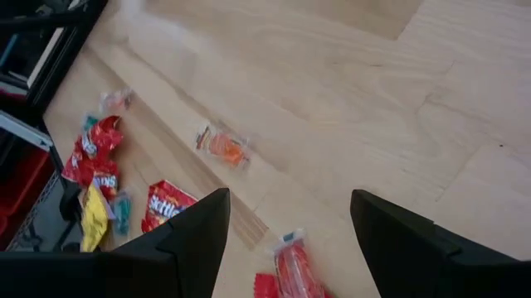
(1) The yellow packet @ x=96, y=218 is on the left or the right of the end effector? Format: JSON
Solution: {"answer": "left"}
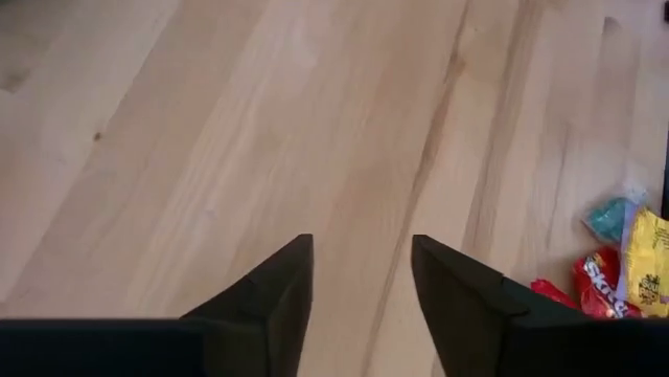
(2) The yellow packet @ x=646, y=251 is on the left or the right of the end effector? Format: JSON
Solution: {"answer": "right"}
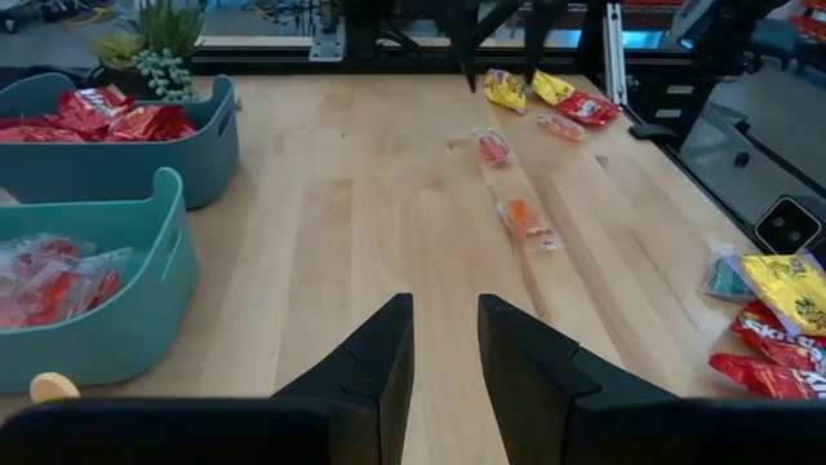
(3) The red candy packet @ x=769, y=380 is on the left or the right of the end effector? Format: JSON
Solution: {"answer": "right"}
